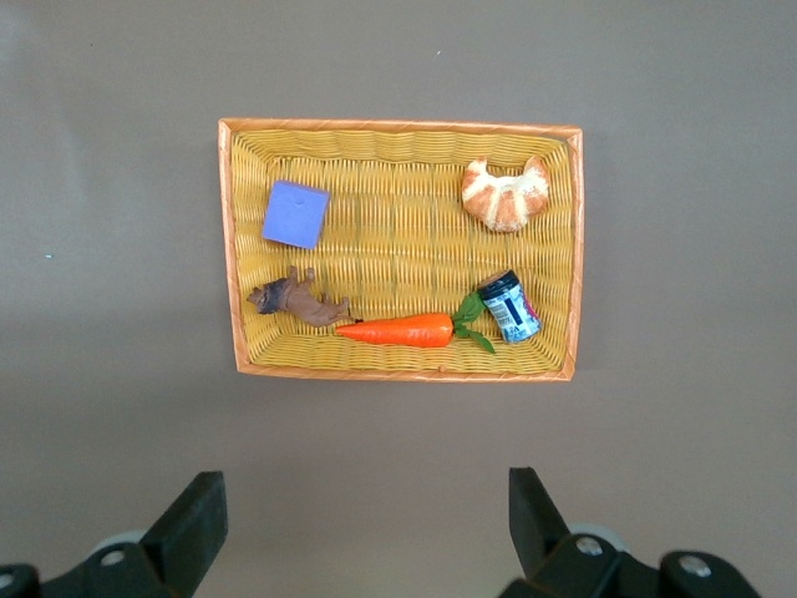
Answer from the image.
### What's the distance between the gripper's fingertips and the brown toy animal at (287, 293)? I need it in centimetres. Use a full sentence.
The Euclidean distance from the gripper fingertips to the brown toy animal at (287, 293) is 41.3cm.

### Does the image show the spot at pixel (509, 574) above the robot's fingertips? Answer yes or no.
No.

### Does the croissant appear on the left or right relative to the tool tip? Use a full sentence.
From the hand's current position, the croissant is to the right.

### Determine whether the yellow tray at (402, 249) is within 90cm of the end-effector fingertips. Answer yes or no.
yes

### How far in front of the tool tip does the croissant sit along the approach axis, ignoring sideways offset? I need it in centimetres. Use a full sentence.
Only counting the approach direction, the croissant is forward of the fingertip plane by 39.3cm.

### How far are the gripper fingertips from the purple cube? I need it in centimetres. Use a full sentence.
From the fingertips, the distance to the purple cube comes to 40.8cm.

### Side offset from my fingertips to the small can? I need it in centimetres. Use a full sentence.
Lining my fingers up with the small can takes a sideways move of 13.2cm to the right.

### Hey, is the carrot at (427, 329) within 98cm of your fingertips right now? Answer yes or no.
yes

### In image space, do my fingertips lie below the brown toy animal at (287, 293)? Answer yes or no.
Yes.

